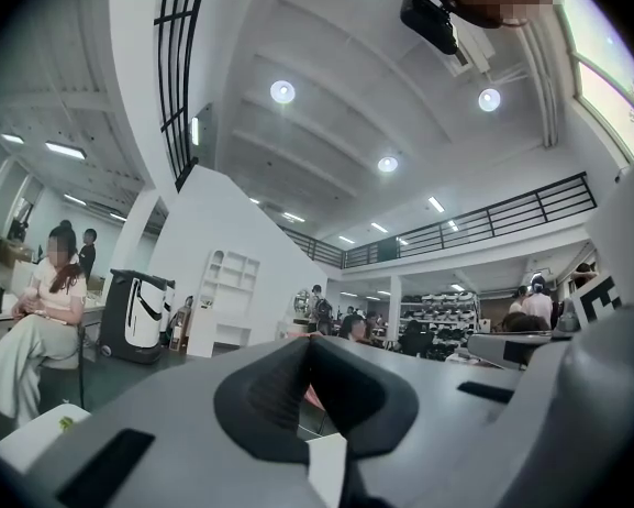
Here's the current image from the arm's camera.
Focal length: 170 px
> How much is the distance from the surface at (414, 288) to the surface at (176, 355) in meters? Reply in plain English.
From the surface at (414, 288) to the surface at (176, 355) it is 6.14 metres.
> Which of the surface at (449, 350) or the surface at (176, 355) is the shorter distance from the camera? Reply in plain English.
When the surface at (449, 350) and the surface at (176, 355) are compared by distance to the camera, the closer is the surface at (176, 355).
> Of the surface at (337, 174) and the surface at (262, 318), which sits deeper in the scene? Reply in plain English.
Between the surface at (337, 174) and the surface at (262, 318), the object deeper in the scene is the surface at (337, 174).
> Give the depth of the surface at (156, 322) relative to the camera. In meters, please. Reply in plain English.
In camera coordinates, the surface at (156, 322) has a depth of 1.43 metres.
